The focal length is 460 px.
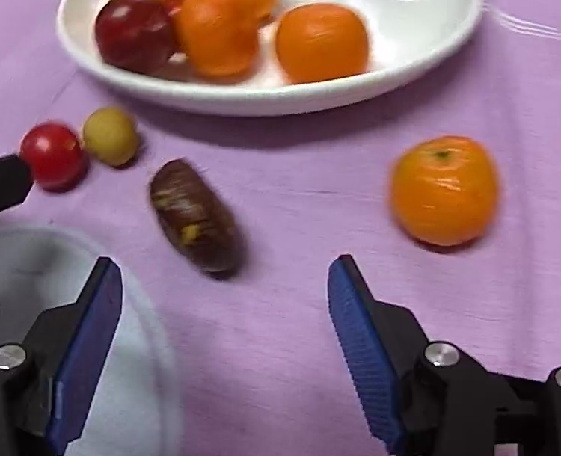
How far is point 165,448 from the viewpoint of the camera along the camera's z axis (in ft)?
0.438

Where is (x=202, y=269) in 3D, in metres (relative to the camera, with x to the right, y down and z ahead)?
(-0.029, 0.016, 0.169)

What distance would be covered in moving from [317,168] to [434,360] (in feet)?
0.404

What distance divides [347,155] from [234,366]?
101 mm

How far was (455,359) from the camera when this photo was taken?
0.271ft

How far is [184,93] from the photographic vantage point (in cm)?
17.2

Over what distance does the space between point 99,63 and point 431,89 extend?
0.161 m

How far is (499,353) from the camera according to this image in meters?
0.142

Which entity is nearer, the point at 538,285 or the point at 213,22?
the point at 538,285

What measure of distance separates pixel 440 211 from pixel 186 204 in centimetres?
8.6

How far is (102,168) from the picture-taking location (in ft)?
0.650

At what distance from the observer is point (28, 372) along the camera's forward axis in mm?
73

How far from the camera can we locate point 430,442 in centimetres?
7.2

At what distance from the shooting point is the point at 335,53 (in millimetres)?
181

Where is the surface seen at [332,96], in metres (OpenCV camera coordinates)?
(0.021, -0.051, 0.176)

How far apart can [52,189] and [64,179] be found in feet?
0.045

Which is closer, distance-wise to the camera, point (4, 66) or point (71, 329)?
point (71, 329)

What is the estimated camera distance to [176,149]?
203 millimetres

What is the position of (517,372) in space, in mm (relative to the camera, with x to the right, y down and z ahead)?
(80, 52, 136)

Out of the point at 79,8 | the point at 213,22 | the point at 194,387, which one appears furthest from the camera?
the point at 79,8

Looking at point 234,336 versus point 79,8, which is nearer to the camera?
point 234,336

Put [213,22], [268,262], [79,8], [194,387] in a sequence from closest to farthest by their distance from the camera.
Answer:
[194,387] < [268,262] < [213,22] < [79,8]

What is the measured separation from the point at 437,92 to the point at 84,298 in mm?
187
